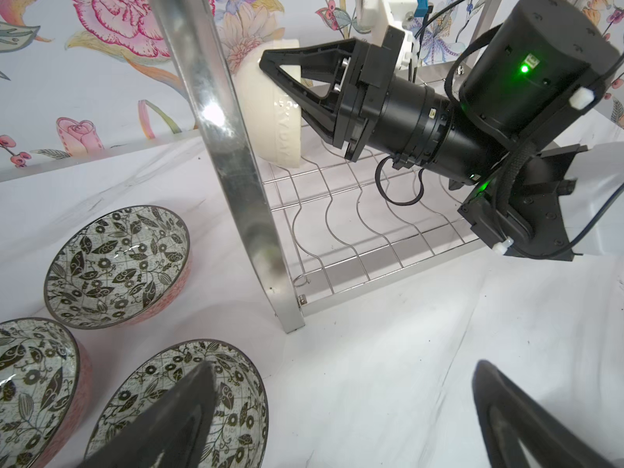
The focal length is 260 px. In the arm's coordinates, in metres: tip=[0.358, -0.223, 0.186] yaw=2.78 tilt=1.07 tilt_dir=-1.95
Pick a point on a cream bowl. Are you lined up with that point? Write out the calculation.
Cream bowl: at (273, 117)
Spot straight below the gripper: (334, 404)
Error right in the image ≈ -0.058 m
Error up in the image ≈ 0.197 m
Image right, in the arm's axes = (cos(yaw), sin(yaw)) = (cos(2.78), sin(2.78)) = (-0.935, 0.354)
Image up, in the arm's axes = (-sin(yaw), cos(yaw)) = (-0.354, -0.935)
Move = error right × image right + error up × image up = -0.058 × (-0.935, 0.354) + 0.197 × (-0.354, -0.935) = (-0.016, -0.205) m
Goal = tip + move = (0.358, -0.223) + (-0.016, -0.205) = (0.342, -0.428) m
Distance to move = √((-0.016)² + (-0.205)²) = 0.206 m
Lined up (within 0.02 m)? 0.206 ≥ 0.02, so no
